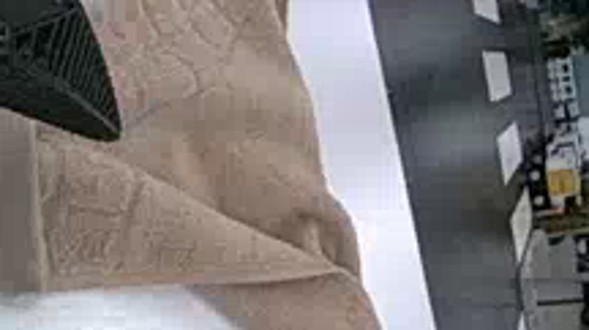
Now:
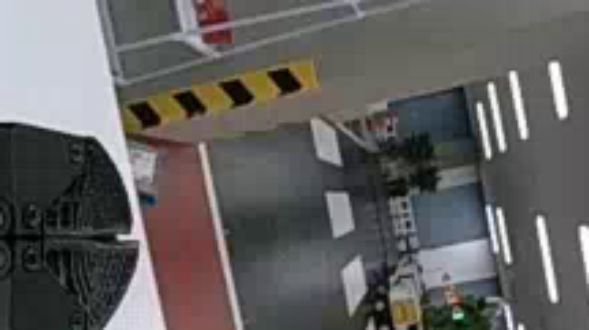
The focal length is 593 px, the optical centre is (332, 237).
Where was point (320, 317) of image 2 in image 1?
[475, 183]
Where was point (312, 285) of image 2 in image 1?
[468, 150]
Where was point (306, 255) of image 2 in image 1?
[463, 118]
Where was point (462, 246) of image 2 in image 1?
out of view
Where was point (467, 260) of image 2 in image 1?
out of view
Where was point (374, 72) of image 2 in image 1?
out of view
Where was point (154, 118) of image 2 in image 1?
out of view
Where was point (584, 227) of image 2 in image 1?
out of view
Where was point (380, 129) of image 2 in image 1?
out of view
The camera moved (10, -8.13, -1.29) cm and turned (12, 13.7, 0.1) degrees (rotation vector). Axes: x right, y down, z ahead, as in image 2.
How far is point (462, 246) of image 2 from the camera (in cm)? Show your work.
In image 1: out of view, so can't triangulate
Estimated depth ~ 1045.1 cm
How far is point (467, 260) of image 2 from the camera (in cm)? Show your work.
In image 1: out of view, so can't triangulate
Estimated depth ~ 1044.8 cm
